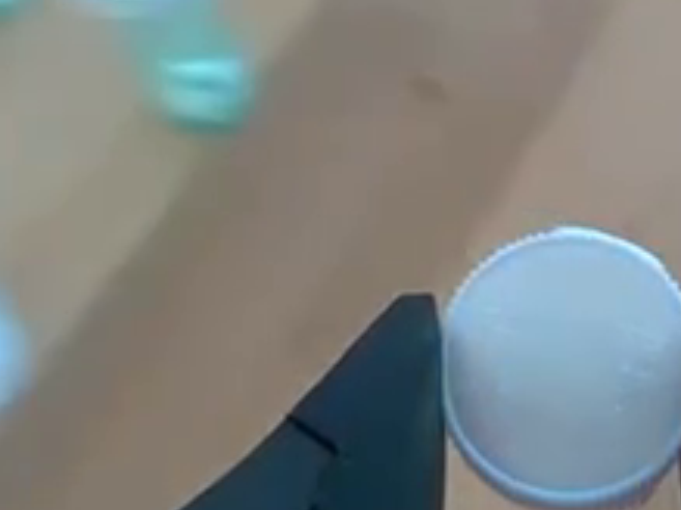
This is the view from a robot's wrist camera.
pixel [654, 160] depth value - 0.404 meters.
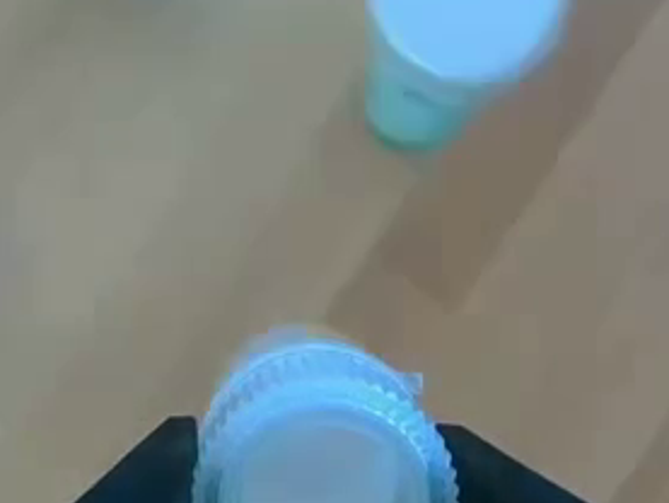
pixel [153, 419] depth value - 0.168 meters.
